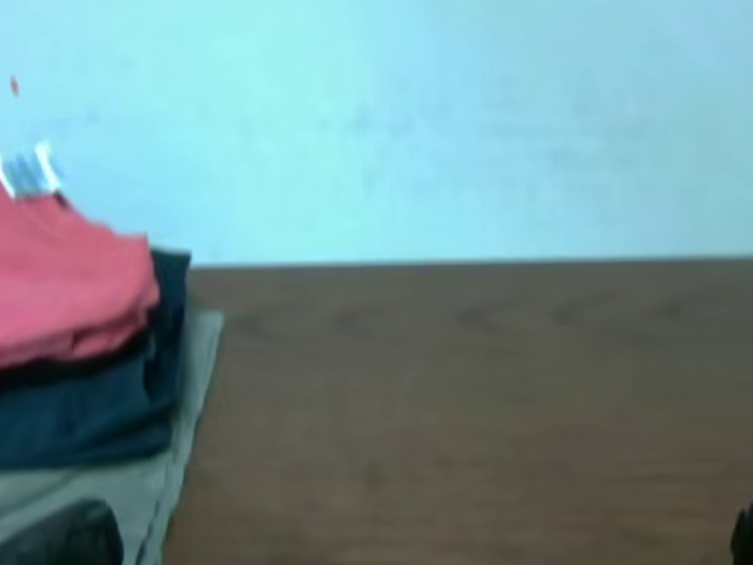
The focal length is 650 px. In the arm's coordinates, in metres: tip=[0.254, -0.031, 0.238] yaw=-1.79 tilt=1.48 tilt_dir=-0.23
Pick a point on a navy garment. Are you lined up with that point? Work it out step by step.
Navy garment: at (50, 414)
Going straight down, the gripper lands: below the image
Offset right in the image ≈ -0.185 m
Offset up in the image ≈ 0.200 m
Image right, in the arm's axes = (cos(yaw), sin(yaw)) = (cos(-1.79), sin(-1.79)) = (-0.217, -0.976)
Image up, in the arm's axes = (-sin(yaw), cos(yaw)) = (0.976, -0.217)
Move = offset right · image right + offset up · image up = -0.185 · (-0.217, -0.976) + 0.200 · (0.976, -0.217) = (0.235, 0.137) m
New position = tip + move = (0.254, -0.031) + (0.235, 0.137) = (0.489, 0.106) m
Length of the move = √(0.235² + 0.137²) = 0.272 m
Lined up (within 0.02 m)? 0.272 ≥ 0.02, so no
